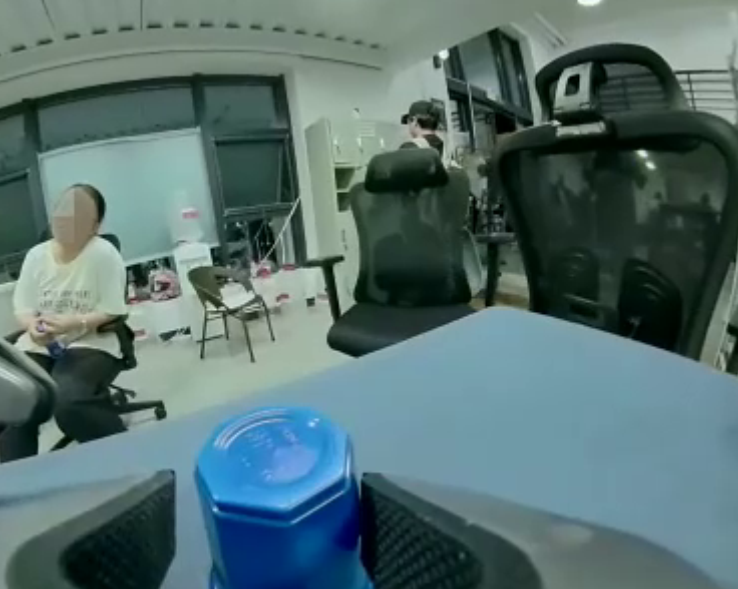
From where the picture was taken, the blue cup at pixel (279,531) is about 2.3 inches away.
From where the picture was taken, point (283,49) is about 102.0 inches away.
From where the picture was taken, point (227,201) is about 113.5 inches away.
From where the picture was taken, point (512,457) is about 7.0 inches away.
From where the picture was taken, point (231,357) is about 79.2 inches away.
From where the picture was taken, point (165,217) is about 98.0 inches away.
